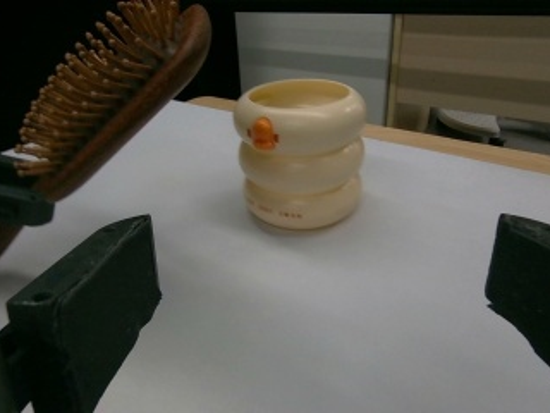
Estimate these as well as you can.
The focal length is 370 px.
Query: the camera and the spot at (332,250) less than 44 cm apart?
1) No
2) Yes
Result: 2)
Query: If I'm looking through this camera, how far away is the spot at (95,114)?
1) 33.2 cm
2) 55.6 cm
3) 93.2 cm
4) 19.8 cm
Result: 4)
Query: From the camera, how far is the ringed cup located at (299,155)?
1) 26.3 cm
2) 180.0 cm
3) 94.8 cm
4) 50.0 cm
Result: 1)
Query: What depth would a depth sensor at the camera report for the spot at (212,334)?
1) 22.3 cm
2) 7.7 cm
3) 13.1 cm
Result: 1)
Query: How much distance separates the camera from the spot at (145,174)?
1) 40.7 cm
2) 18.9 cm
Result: 1)
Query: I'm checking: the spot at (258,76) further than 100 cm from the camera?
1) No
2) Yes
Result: 2)
